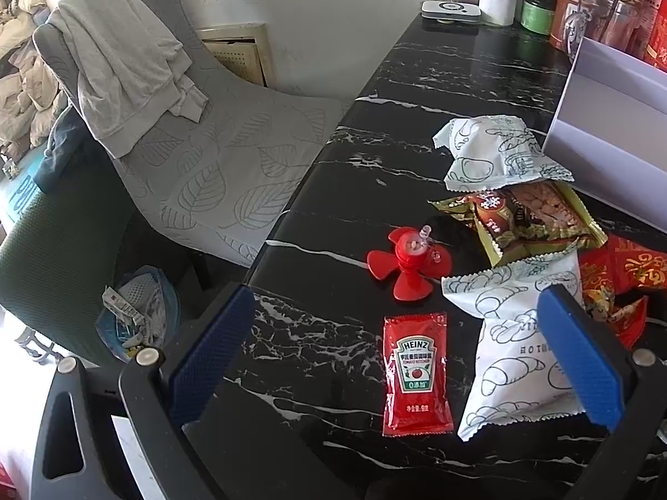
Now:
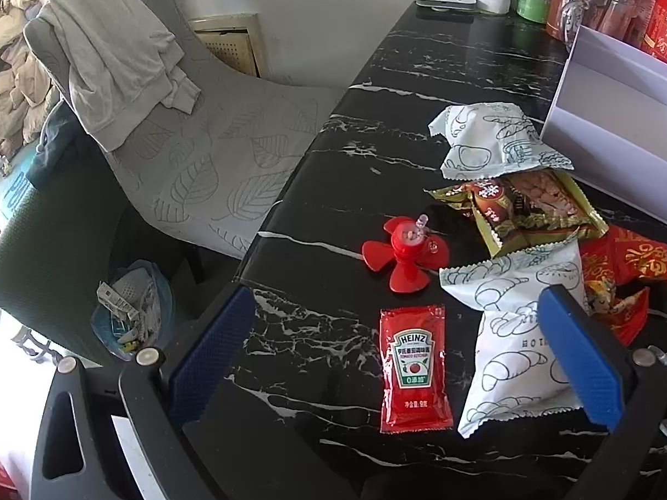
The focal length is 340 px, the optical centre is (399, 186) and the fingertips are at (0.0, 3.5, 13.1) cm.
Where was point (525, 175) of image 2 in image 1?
[526, 186]
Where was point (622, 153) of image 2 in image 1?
[622, 164]
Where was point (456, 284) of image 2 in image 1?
[457, 293]
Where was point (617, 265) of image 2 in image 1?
[617, 275]
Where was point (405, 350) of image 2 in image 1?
[407, 355]
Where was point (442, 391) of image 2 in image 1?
[443, 396]
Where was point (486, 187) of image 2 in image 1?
[488, 199]
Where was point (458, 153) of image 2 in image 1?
[461, 165]
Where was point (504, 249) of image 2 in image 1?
[504, 259]
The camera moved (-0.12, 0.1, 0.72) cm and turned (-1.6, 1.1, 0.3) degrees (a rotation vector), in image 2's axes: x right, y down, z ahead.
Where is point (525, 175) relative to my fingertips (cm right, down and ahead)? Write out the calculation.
Match in image 1: (526, 186)
Lens distortion: small
Corrected for the turn = (526, 186) rotated by (1.6, -1.1, -0.3) degrees = (519, 176)
Parallax in x = 519 − 525 = -6 px, too small to triangulate
Depth ≈ 22.1 cm
Right of the camera ≈ 8.6 cm
Down from the camera ≈ -0.8 cm
From the fingertips = (right, down, depth) − fingertips = (8.6, -0.8, 22.1) − (0.0, 3.5, 13.1) = (8.6, -4.3, 9.0) cm
Between the fingers? no
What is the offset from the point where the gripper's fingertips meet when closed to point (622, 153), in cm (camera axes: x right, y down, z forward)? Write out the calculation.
Match in image 1: (622, 164)
Lens distortion: too large to triangulate
Depth ≈ 23.7 cm
Right of the camera ≈ 18.5 cm
Down from the camera ≈ -2.8 cm
From the fingertips = (right, down, depth) − fingertips = (18.5, -2.8, 23.7) − (0.0, 3.5, 13.1) = (18.5, -6.3, 10.6) cm
Between the fingers? no
